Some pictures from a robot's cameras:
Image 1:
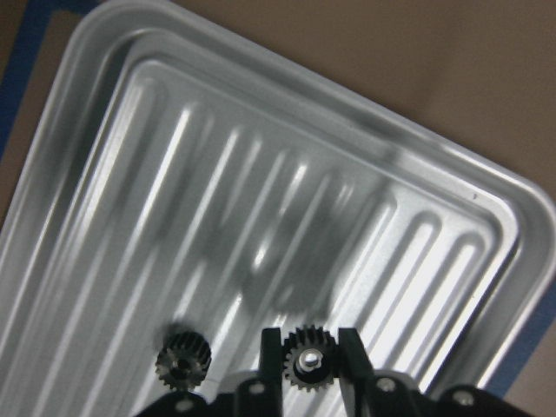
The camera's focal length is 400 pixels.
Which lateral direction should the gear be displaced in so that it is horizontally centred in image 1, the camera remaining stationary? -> right
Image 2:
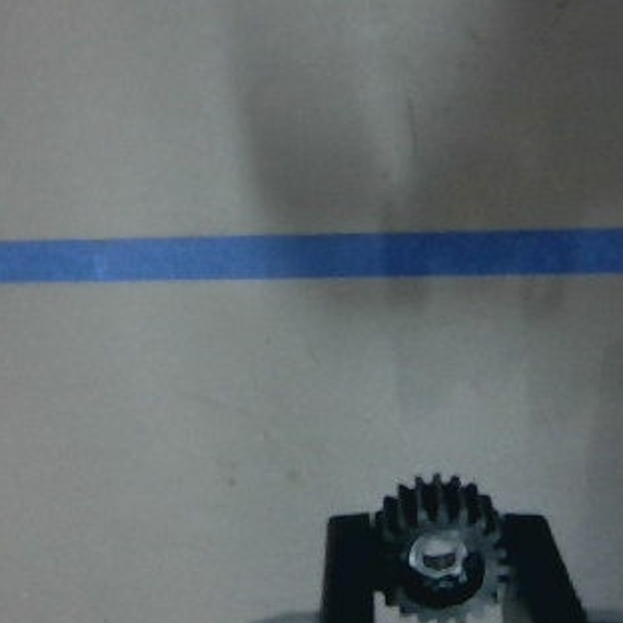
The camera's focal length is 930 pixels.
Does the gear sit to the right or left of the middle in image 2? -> right
